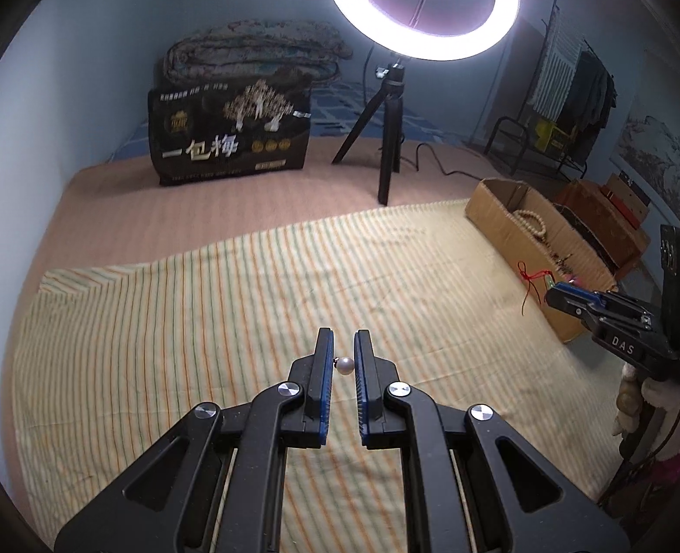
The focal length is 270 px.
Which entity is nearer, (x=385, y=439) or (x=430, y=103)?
(x=385, y=439)

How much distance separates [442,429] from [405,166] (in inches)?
19.12

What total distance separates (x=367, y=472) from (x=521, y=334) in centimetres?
21.9

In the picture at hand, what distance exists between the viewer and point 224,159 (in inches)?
13.04

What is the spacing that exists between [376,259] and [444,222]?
14.5cm

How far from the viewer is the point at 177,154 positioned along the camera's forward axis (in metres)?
0.293

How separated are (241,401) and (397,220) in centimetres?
27.4

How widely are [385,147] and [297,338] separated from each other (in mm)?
281

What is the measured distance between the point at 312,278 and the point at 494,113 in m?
2.391

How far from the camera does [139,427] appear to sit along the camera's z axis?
13.3 cm

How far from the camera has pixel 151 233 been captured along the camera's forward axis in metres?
0.257

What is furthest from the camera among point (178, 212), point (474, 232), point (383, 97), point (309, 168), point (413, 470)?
point (309, 168)

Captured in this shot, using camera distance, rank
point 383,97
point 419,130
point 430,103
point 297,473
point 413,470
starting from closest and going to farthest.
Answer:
point 413,470
point 297,473
point 383,97
point 419,130
point 430,103

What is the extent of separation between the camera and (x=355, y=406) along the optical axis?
0.183m

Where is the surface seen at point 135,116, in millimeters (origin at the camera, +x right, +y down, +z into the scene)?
(-623, -477, 522)

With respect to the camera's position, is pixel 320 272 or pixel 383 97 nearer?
pixel 320 272

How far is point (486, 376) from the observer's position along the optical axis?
0.687ft

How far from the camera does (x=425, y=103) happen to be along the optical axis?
154.6 centimetres

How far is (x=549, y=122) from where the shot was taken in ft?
4.529

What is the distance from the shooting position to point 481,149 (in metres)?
1.800

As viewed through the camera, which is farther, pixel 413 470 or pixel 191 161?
pixel 191 161

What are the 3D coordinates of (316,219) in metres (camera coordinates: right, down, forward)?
(-0.029, -0.068, 0.317)

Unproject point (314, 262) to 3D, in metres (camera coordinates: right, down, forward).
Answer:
(-0.025, -0.014, 0.268)
